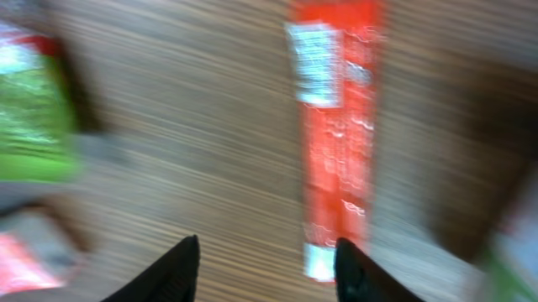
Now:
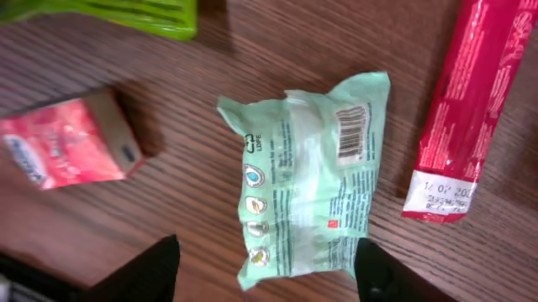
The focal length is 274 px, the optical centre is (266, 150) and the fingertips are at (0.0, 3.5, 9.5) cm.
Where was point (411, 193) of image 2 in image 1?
[309, 263]
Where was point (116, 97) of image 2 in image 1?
[45, 209]
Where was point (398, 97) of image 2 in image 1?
[275, 181]
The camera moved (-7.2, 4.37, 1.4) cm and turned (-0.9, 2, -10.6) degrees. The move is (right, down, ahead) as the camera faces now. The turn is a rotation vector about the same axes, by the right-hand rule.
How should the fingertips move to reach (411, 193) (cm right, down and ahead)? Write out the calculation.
Match in image 1: (309, 263)
Lens distortion: small
With the camera's turn undone = (309, 263) rotated by (0.9, -2, 10.6) degrees = (278, 263)
Parallax in x = 278 − 411 = -133 px
Pixels from centre = 278 − 266 = 12 px
Depth = (focal length × move right − pixels from centre × move ahead) ÷ parallax = (274 × (-7.2) − 12 × 1.4) ÷ (-133) = (-1972.8 − 16.8) ÷ (-133) = -1989.6 ÷ (-133) = 15.0 cm
Right of the camera = (x − centre x) × depth ÷ focal length = (411 − 266) × 15.0 ÷ 274 = 7.9 cm
Down from the camera = (y − centre y) × depth ÷ focal length = (193 − 150) × 15.0 ÷ 274 = 2.4 cm
Offset = (right, down, depth) − fingertips = (7.9, 2.4, 15.0) − (0.0, 3.5, 9.5) = (7.9, -1.1, 5.5) cm
Between the fingers? no
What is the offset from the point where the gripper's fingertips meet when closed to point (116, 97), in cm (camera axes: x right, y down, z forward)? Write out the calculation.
Match in image 1: (45, 209)
Lens distortion: small
With the camera's turn undone = (45, 209) rotated by (0.9, -2, 10.6) degrees = (22, 163)
Parallax in x = 22 − 116 = -94 px
Pixels from centre = 22 − 266 = -244 px
Depth = (focal length × move right − pixels from centre × move ahead) ÷ parallax = (274 × (-7.2) − (-244) × 1.4) ÷ (-94) = (-1972.8 − (-341.6)) ÷ (-94) = -1631.2 ÷ (-94) = 17.4 cm
Right of the camera = (x − centre x) × depth ÷ focal length = (116 − 266) × 17.4 ÷ 274 = -9.5 cm
Down from the camera = (y − centre y) × depth ÷ focal length = (97 − 150) × 17.4 ÷ 274 = -3.4 cm
Offset = (right, down, depth) − fingertips = (-9.5, -3.4, 17.4) − (0.0, 3.5, 9.5) = (-9.5, -6.9, 7.9) cm
Between the fingers? no
